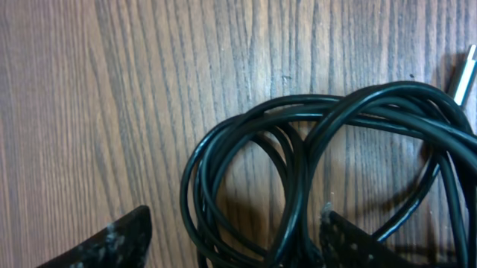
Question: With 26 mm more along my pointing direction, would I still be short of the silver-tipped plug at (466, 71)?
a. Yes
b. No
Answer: a

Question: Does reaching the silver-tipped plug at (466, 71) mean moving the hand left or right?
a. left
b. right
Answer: b

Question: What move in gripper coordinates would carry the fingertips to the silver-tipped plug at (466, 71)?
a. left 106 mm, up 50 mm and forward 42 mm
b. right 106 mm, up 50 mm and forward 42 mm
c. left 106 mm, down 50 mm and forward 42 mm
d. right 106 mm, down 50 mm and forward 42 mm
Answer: b

